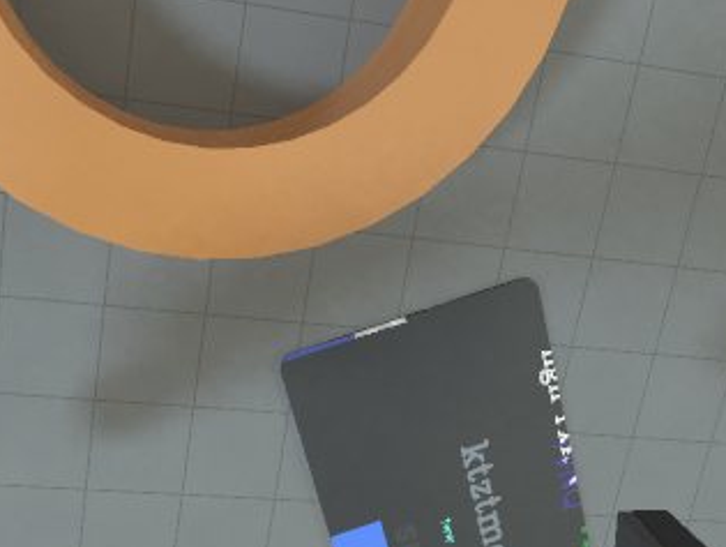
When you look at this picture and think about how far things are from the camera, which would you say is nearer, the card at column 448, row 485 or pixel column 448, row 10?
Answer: pixel column 448, row 10
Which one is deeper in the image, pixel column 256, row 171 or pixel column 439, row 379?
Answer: pixel column 439, row 379
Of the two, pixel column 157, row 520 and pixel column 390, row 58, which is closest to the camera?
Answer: pixel column 390, row 58
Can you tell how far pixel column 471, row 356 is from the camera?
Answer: 18.7 cm
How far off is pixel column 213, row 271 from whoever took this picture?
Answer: 17.0 cm
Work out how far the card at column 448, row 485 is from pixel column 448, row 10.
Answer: 9.8 cm
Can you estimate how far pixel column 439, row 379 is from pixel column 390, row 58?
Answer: 6.6 cm
